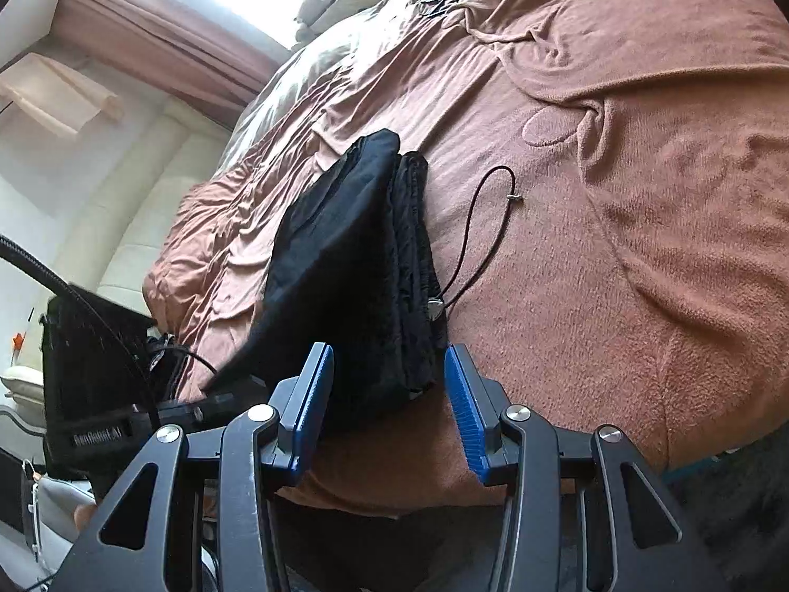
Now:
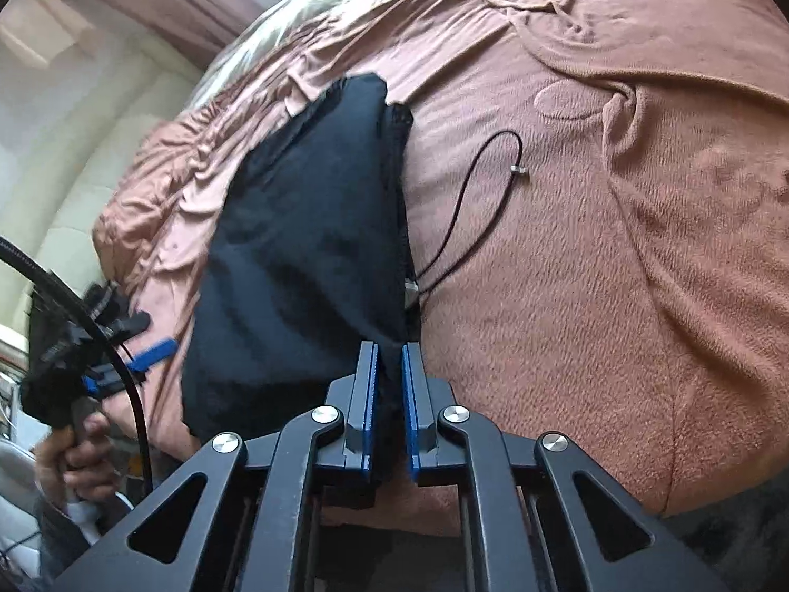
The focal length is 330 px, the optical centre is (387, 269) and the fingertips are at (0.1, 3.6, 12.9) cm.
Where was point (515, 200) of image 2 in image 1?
[513, 221]
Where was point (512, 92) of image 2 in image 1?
[505, 127]
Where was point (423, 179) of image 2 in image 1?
[440, 215]
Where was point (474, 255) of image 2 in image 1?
[484, 270]
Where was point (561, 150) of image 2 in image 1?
[546, 172]
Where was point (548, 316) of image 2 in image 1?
[544, 308]
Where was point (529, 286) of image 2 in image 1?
[528, 288]
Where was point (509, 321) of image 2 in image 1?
[515, 317]
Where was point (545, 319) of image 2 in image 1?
[543, 311]
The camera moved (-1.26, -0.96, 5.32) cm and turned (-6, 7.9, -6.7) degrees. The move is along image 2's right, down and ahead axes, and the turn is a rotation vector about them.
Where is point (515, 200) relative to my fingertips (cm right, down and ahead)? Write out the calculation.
In image 1: (513, 221)
Lens distortion: small
Without the rotation = (513, 221) rotated by (6, -7.9, 6.7) degrees = (472, 200)
Shift in x = 472 − 515 = -43 px
Pixels from centre = 472 − 387 = 85 px
Depth = (focal length × move right − pixels from centre × move ahead) / shift = (330 × (-1.26) − 85 × 5.32) / (-43) = (-415.8 − 452.2) / (-43) = -868 / (-43) = 20.2 cm
Right of the camera ≈ 8.5 cm
Down from the camera ≈ -4.5 cm
Offset = (right, down, depth) − fingertips = (8.5, -4.5, 20.2) − (0.1, 3.6, 12.9) = (8.4, -8.1, 7.3) cm
Between the fingers? no
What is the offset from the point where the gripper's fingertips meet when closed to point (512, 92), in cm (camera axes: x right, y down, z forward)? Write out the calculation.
In image 1: (505, 127)
Lens distortion: too large to triangulate
Estimated depth ≈ 22.9 cm
Right of the camera ≈ 10.3 cm
Down from the camera ≈ -14.6 cm
Offset = (right, down, depth) − fingertips = (10.3, -14.6, 22.9) − (0.1, 3.6, 12.9) = (10.2, -18.2, 10.0) cm
Between the fingers? no
